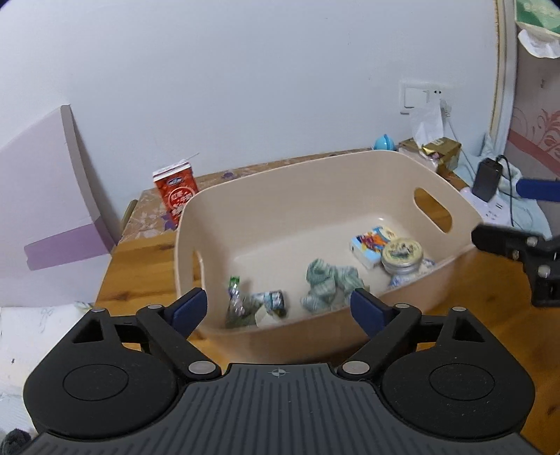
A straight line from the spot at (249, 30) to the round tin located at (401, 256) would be 48.9 cm long.
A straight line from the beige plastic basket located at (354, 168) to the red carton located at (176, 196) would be 25.2 cm long.
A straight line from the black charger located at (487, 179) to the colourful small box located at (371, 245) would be 25.3 cm long.
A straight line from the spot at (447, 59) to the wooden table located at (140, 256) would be 83.8 cm long.
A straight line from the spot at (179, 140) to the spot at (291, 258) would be 38.2 cm long.
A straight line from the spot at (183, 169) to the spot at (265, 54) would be 31.1 cm long.
